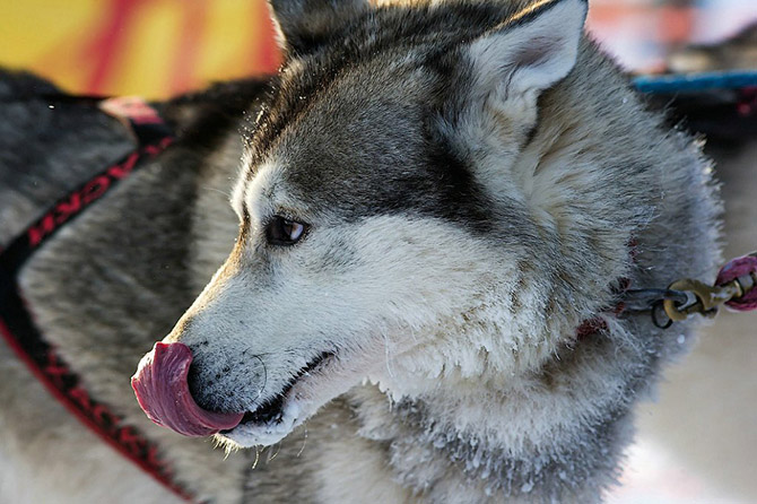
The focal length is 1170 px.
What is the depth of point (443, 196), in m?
0.63
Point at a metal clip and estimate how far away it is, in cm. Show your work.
Location: (701, 297)
Endpoints: (663, 306), (750, 286)
Apparent span = sqrt((750 - 663)**2 + (306 - 286)**2) = 89 px
Actual span ~ 5.2 cm
Distance from the camera = focal length * actual span / apparent span = 1170 * 5.2 / 89 = 68.4 cm
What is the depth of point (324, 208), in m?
0.64
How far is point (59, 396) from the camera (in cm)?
85.5
